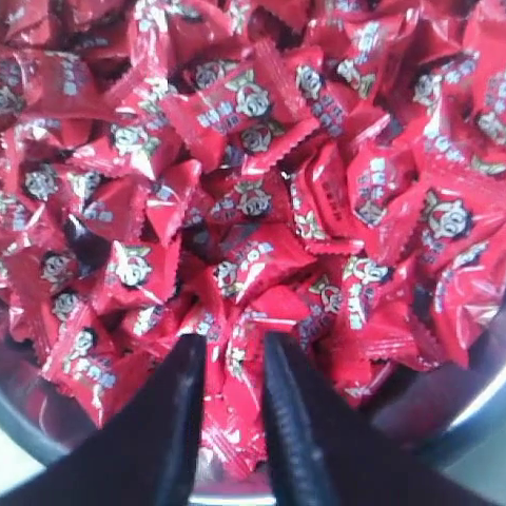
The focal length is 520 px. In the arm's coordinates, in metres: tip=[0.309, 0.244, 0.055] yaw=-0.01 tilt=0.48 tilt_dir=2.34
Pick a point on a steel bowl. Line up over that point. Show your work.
Steel bowl: pixel (436, 411)
Spot straight below the gripper: (286, 327)
Error right in the picture ≈ 0.045 m
Error up in the picture ≈ -0.017 m
Picture right, in the arm's axes = (cos(yaw), sin(yaw)) = (cos(-0.01), sin(-0.01)) = (1.000, -0.010)
Picture up, in the arm's axes = (-sin(yaw), cos(yaw)) = (0.010, 1.000)
Move = error right * picture right + error up * picture up = 0.045 * (1.000, -0.010) + (-0.017) * (0.010, 1.000) = (0.045, -0.017) m
New position = tip + move = (0.309, 0.244) + (0.045, -0.017) = (0.354, 0.227) m
Length of the move = sqrt(0.045^2 + (-0.017)^2) = 0.048 m
Lined up before moving (within 0.02 m)? 0.048 >= 0.02, so no
